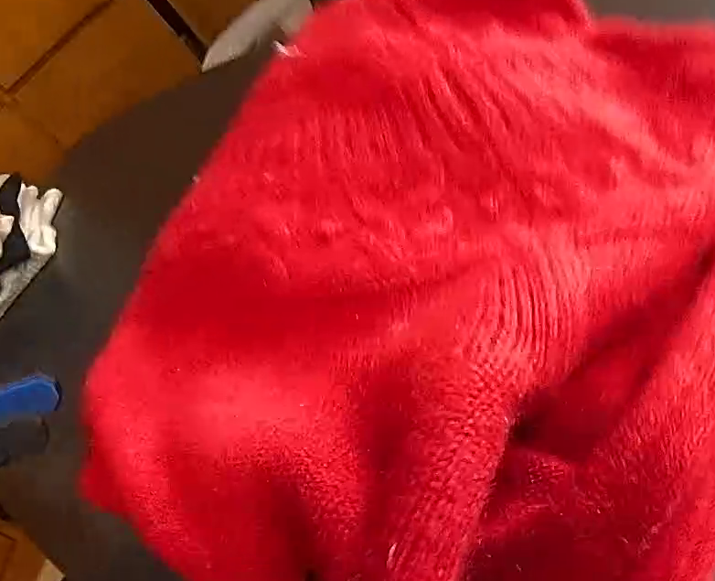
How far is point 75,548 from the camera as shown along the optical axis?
249 mm

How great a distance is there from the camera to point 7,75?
0.955 metres

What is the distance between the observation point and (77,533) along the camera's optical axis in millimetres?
255

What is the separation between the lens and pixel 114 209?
1.790 ft

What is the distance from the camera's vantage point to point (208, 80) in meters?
0.668

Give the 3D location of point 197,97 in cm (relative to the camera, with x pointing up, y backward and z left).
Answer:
(24.5, -64.4, 19.1)

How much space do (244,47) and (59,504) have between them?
28.87 inches

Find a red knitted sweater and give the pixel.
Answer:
(465, 236)

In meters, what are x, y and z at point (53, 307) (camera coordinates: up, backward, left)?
(-0.002, -0.480, 0.287)

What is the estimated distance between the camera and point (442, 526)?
8.6 centimetres

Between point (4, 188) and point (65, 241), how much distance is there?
0.365 ft

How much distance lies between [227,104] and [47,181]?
491 millimetres

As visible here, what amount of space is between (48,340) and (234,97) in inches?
12.09

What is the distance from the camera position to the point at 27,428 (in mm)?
210

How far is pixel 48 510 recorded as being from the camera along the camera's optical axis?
283 millimetres
